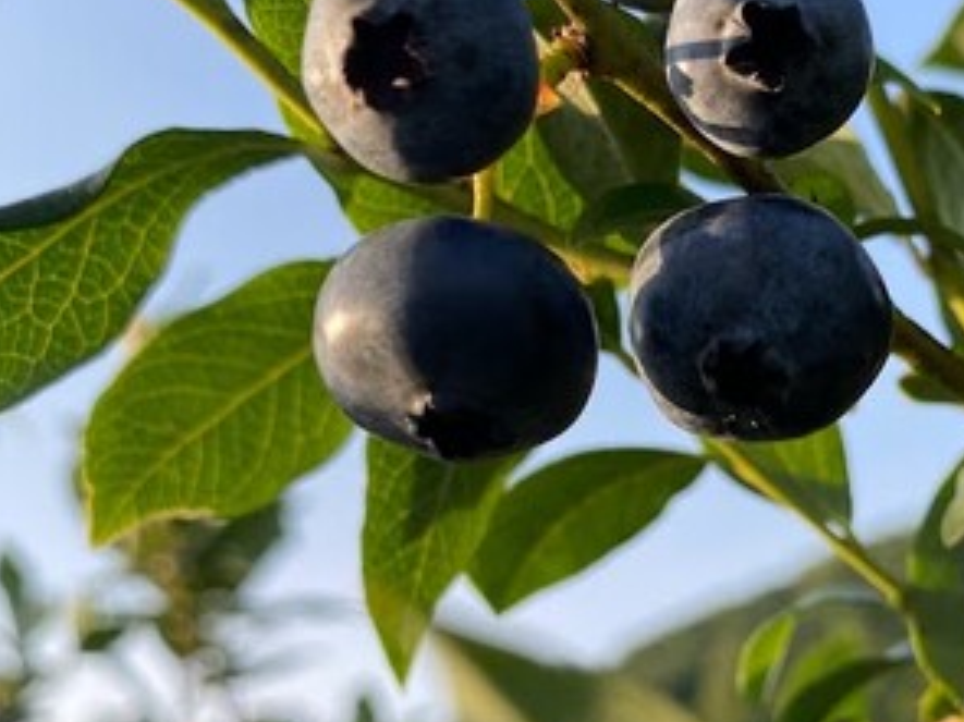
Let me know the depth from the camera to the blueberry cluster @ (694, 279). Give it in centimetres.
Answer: 17.2
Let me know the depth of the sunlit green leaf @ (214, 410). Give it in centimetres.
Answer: 20.5
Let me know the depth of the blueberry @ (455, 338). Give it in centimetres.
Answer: 17.0
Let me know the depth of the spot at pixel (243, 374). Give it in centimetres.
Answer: 20.4
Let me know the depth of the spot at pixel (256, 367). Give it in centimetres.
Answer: 20.4
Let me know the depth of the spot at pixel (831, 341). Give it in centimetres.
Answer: 17.4
